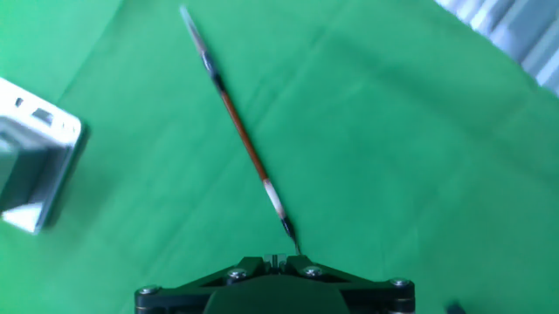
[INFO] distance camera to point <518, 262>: 384 mm.
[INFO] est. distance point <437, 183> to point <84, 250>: 370 mm.
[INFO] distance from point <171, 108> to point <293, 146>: 129 mm.
